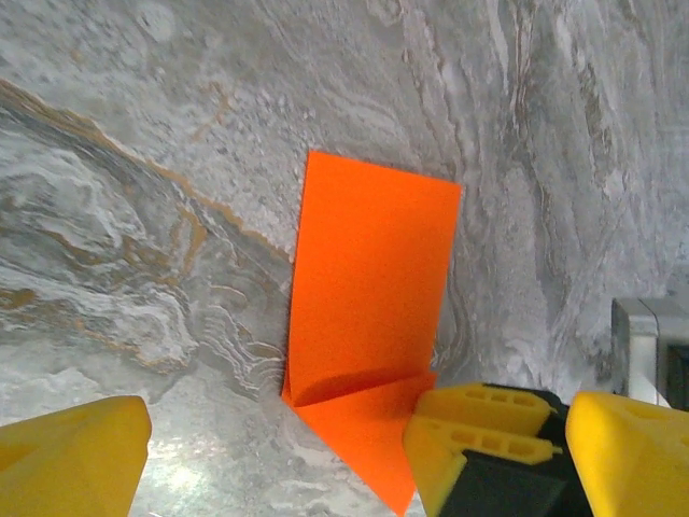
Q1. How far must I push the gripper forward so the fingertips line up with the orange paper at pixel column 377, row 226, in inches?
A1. about 4.3 in

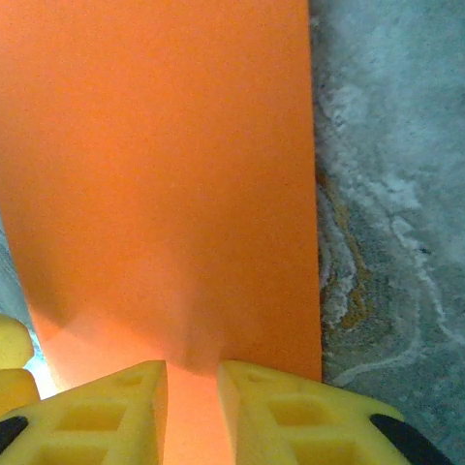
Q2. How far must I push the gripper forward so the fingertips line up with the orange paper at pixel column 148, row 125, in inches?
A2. about 0.4 in

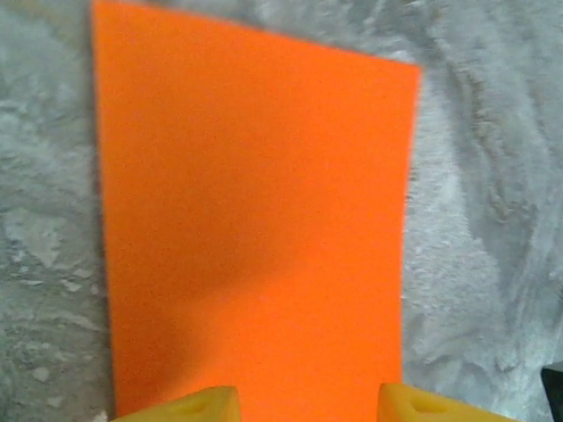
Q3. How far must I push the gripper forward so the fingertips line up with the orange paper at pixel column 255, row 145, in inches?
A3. about 1.2 in

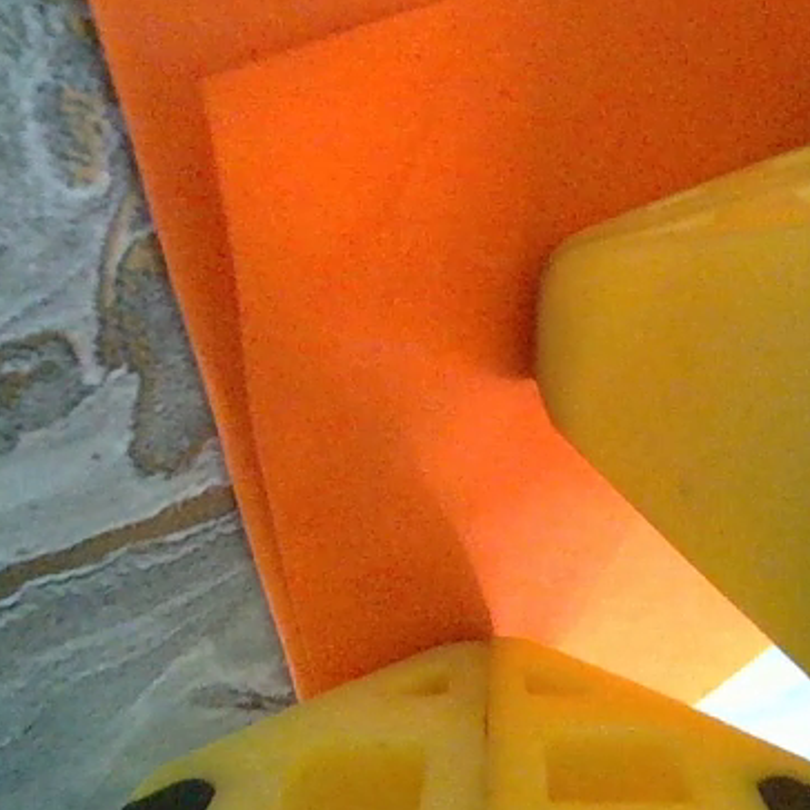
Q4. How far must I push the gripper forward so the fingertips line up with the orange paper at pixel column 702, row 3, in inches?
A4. about 0.6 in

